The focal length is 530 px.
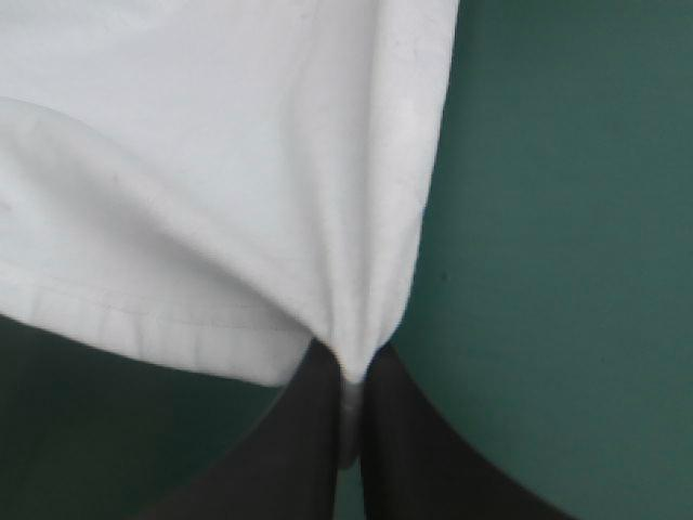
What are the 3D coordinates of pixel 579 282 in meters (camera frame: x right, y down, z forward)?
(0.138, 0.028, 0.318)

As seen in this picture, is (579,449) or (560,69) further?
(560,69)

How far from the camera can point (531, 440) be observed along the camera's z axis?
0.298 meters

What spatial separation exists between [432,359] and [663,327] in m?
0.130

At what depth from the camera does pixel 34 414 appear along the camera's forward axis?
0.341m

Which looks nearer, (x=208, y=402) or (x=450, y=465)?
(x=450, y=465)

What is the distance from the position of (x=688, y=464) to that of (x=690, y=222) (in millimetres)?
135

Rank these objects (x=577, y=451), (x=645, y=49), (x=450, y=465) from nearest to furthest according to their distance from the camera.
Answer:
(x=450, y=465)
(x=577, y=451)
(x=645, y=49)

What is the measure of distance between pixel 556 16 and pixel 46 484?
1.463 ft

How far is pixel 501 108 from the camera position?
0.358 metres

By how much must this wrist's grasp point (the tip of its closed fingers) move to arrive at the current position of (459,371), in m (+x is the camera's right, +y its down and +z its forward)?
(0.065, 0.047, 0.191)

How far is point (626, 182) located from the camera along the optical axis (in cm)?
33.1

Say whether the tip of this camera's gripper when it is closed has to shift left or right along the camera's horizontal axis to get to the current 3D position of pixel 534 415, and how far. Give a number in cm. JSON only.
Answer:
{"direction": "right", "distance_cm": 10.4}

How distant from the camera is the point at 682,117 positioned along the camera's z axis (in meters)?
0.337

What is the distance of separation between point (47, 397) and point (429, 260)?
0.257m

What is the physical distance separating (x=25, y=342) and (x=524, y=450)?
31.7 centimetres

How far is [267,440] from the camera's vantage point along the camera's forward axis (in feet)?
0.256

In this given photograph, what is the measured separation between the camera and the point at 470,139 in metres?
0.355

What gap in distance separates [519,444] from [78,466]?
26.1cm

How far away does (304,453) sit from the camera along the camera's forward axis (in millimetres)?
74

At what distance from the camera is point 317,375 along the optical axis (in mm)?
98

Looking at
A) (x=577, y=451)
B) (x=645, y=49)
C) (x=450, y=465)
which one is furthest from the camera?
(x=645, y=49)

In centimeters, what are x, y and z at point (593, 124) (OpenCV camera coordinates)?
(15.9, -7.1, 34.5)

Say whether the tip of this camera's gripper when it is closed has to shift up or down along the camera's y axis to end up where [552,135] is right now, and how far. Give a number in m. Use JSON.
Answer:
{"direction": "up", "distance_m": 0.096}

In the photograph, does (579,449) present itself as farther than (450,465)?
Yes

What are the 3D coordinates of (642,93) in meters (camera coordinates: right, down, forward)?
(0.190, -0.091, 0.346)

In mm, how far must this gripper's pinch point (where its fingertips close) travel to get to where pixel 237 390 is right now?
217
